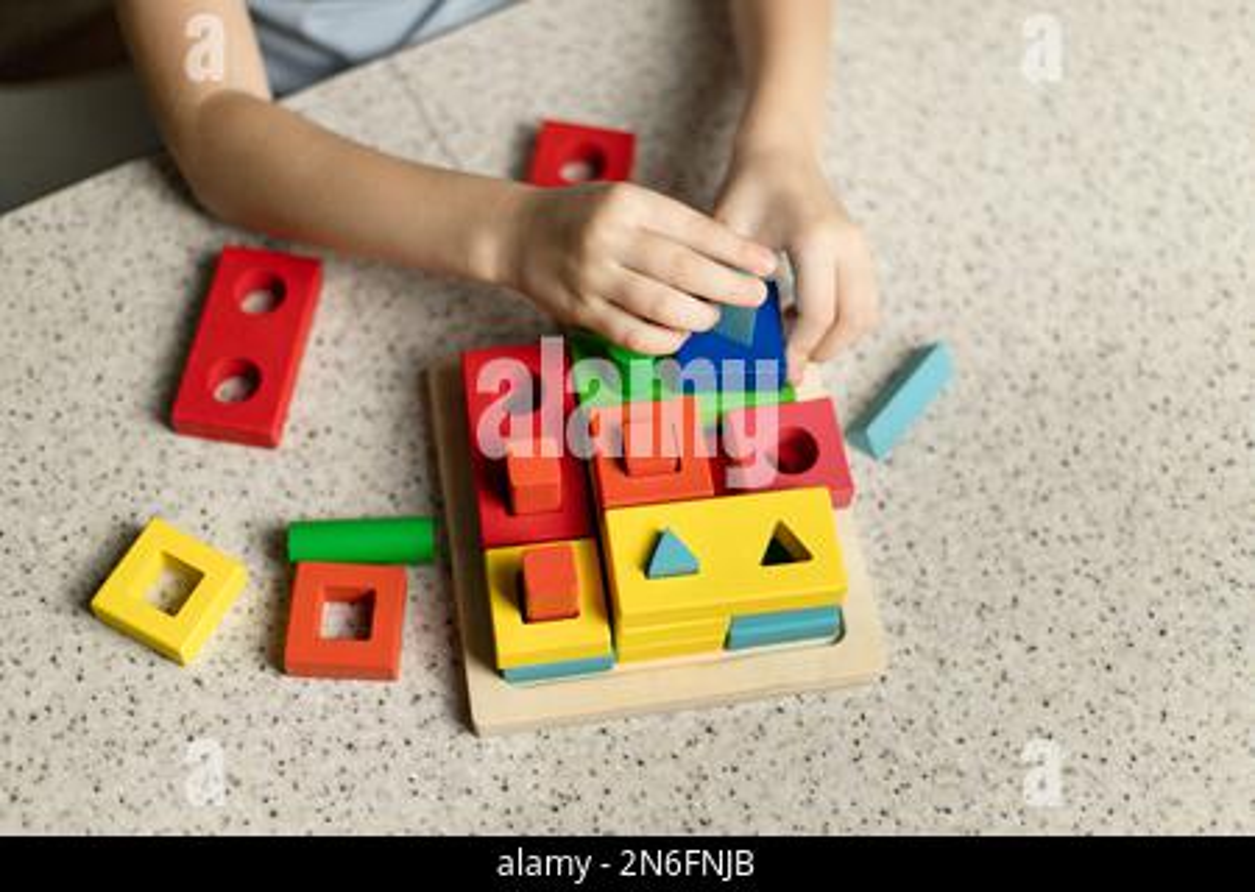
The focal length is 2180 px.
Query: Checking: how far is the red wooden block at (514, 416) from my camera right now?
Result: 31.3 inches
Query: What distance is the educational wooden puzzle from the camera at?
Result: 29.8 inches
Query: Find the depth of the orange block at (651, 466).
Result: 30.4 inches
Query: What's the depth to the point at (140, 255)?
Result: 33.6 inches
